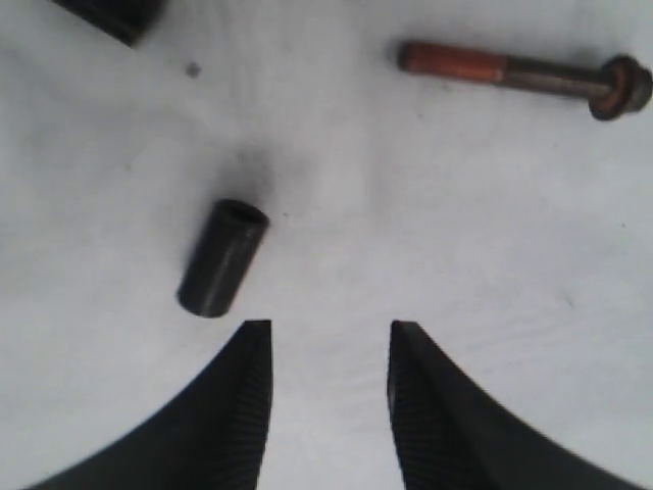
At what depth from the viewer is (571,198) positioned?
17.7cm

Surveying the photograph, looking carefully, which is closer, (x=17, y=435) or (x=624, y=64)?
(x=624, y=64)

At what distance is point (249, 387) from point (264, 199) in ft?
0.253

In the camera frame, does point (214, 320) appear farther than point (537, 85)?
Yes

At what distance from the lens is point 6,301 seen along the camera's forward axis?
157mm

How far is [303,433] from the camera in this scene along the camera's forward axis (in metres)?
0.208

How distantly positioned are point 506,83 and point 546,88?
0.012m

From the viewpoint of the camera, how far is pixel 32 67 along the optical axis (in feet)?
0.432

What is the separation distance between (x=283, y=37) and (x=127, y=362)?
0.392 ft

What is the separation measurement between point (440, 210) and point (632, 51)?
0.075 meters

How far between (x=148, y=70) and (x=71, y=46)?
0.063 feet

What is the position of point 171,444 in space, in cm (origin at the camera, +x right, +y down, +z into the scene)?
(-2.1, 3.0, 6.9)

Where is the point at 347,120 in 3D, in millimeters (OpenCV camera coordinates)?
(6, -31, 151)

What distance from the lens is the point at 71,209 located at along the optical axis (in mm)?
148

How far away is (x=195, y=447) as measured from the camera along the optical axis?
2.67 inches

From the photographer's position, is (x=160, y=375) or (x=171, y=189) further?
(x=160, y=375)

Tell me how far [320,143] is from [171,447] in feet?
0.335

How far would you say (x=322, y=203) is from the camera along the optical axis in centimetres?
16.2

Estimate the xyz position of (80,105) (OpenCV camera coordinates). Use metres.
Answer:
(-0.067, -0.032, 0.137)

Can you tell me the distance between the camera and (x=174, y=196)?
0.153 m

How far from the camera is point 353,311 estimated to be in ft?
0.601
